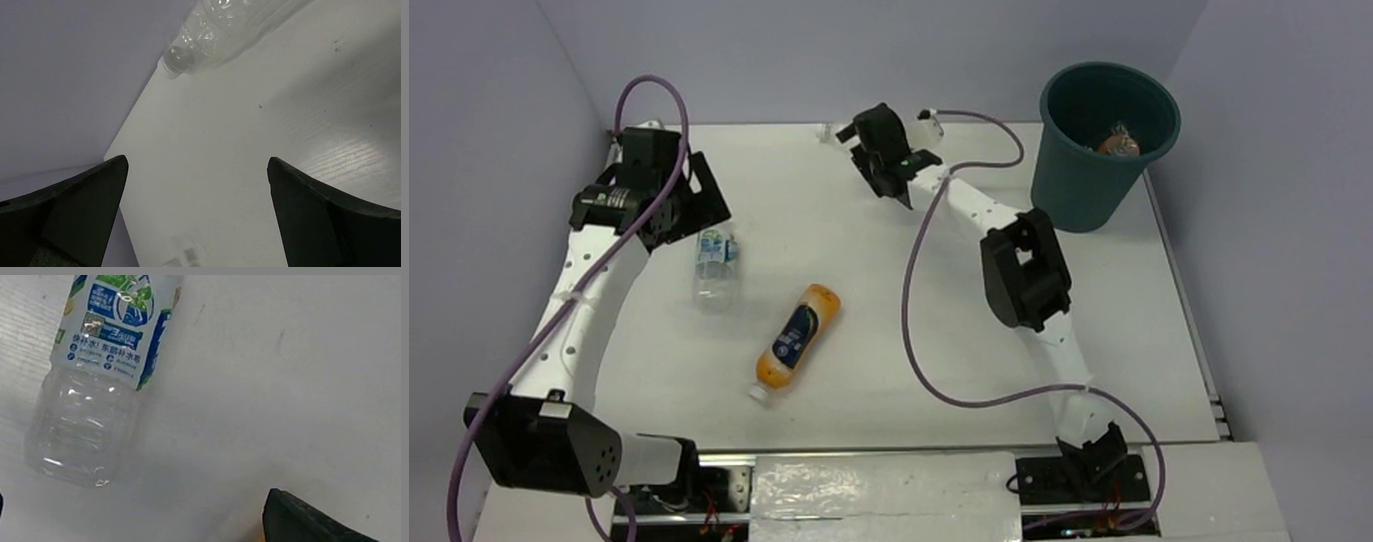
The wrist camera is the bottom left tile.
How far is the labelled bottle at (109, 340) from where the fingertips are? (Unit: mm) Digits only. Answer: 156
